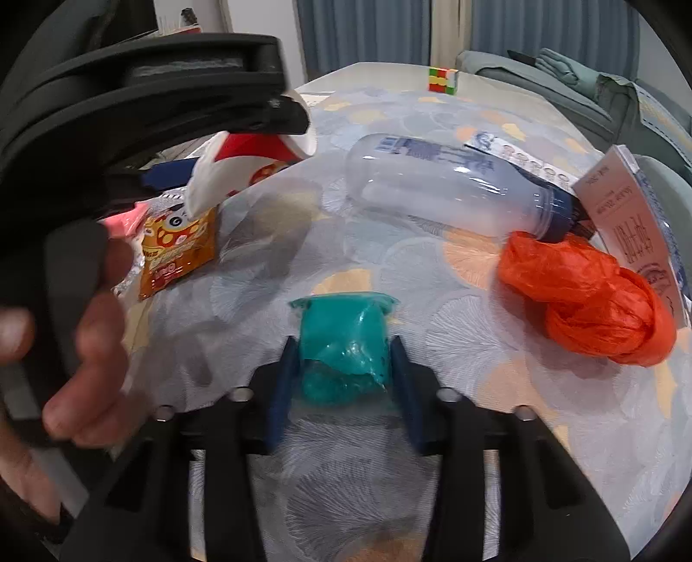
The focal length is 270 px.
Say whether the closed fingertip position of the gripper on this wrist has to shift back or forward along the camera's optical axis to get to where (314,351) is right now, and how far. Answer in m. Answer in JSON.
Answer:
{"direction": "back", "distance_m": 0.024}

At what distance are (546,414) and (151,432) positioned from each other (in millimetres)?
167

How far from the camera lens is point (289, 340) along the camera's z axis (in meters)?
0.113

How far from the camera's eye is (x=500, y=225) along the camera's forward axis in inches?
5.91

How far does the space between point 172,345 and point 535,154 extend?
410 millimetres

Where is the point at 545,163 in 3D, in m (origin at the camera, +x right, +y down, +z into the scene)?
(0.178, -0.105, 0.171)

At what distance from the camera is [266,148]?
0.116 meters

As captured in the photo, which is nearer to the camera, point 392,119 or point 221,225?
point 221,225

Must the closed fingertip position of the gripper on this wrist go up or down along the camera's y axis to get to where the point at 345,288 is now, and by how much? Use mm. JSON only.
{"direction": "up", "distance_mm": 32}

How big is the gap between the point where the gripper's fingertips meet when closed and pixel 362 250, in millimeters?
67

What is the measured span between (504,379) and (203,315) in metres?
0.173

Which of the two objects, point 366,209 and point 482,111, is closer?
point 366,209

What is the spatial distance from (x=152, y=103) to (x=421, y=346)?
14.6 centimetres

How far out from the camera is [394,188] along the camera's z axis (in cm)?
16.3

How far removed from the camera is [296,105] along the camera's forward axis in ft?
0.354

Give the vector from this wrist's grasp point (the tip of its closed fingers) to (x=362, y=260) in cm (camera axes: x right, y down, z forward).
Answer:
(0.9, -4.9, 3.3)

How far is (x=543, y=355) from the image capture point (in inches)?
4.46

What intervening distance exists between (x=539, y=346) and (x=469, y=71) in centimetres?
120.8

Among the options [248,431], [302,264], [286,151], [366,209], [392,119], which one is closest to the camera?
[248,431]

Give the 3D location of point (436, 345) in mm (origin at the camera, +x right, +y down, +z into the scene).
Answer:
(45, 32, 126)

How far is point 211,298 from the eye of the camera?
0.153 meters

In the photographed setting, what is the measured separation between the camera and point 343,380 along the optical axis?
0.100 meters

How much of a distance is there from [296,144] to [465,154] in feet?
0.347

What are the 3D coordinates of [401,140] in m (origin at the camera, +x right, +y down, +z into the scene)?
(0.038, -0.096, 0.162)

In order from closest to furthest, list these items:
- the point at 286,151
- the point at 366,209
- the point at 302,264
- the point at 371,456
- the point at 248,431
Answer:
the point at 248,431 < the point at 371,456 < the point at 286,151 < the point at 302,264 < the point at 366,209

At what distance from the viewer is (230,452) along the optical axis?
53mm
